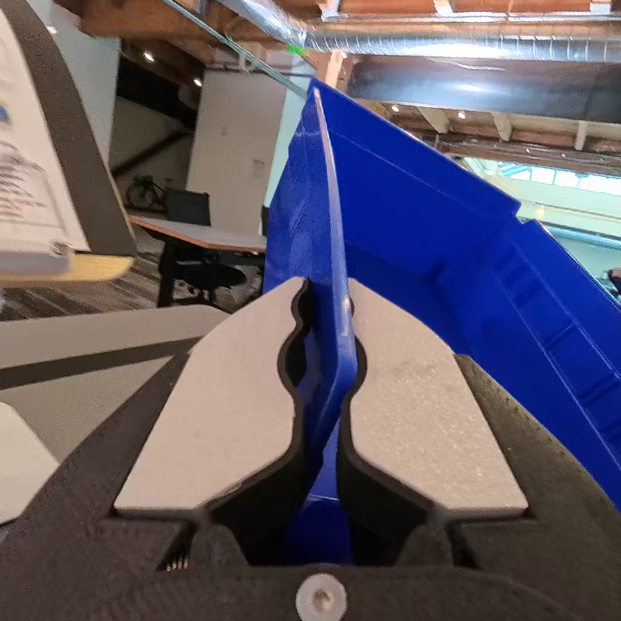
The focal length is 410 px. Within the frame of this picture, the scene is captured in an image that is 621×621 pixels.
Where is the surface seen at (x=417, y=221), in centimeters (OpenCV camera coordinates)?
(9.4, -7.8, 35.6)

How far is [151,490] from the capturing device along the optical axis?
0.066m

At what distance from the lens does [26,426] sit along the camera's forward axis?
36.3cm

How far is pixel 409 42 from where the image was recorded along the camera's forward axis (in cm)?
366.1

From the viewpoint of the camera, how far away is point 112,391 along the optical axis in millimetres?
459

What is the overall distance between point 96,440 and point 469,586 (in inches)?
2.52

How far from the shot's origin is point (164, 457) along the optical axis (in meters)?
0.071

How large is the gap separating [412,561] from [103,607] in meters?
0.039

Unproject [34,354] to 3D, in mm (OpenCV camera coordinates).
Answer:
(-329, 53, 501)

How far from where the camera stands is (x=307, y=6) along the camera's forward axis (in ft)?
14.330

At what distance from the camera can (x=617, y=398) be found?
0.228 metres

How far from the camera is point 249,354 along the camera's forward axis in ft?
0.308

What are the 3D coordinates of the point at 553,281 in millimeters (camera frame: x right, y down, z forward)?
(182, -21, 299)

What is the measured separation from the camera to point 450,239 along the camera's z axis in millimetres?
367
